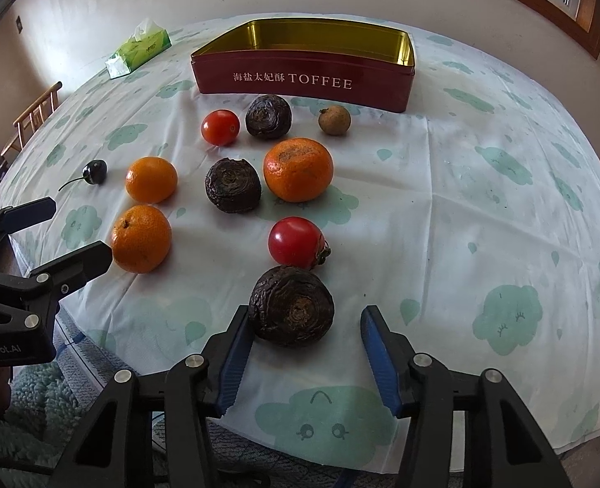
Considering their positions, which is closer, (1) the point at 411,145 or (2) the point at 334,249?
(2) the point at 334,249

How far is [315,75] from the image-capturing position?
200 mm

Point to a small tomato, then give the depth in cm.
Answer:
(220, 127), 17.5 cm

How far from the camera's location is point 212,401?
0.061 metres

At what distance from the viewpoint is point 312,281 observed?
0.110 metres

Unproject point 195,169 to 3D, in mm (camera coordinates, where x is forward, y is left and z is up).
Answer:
(180, 81, 58)

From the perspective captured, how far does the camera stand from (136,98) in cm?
27.3

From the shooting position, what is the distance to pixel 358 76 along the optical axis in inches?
7.42

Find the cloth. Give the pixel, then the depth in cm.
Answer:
[474, 214], 15.1 cm

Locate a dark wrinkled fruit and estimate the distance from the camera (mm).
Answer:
[292, 311], 103 mm

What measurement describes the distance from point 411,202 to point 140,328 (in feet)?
0.619

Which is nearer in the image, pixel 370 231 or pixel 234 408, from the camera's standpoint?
pixel 234 408

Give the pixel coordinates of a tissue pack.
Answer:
(139, 49)

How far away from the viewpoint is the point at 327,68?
0.624 feet

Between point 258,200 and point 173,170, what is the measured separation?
0.229 ft

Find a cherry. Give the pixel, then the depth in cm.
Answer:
[95,171], 17.6 cm

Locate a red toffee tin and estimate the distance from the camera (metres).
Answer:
(309,84), 0.210 metres

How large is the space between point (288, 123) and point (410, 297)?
0.491ft

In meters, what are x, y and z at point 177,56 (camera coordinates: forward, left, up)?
(0.350, 0.238, 0.361)

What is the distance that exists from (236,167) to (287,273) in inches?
3.13

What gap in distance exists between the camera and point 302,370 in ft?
0.365

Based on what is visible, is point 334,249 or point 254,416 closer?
point 254,416

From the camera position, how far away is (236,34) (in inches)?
10.39
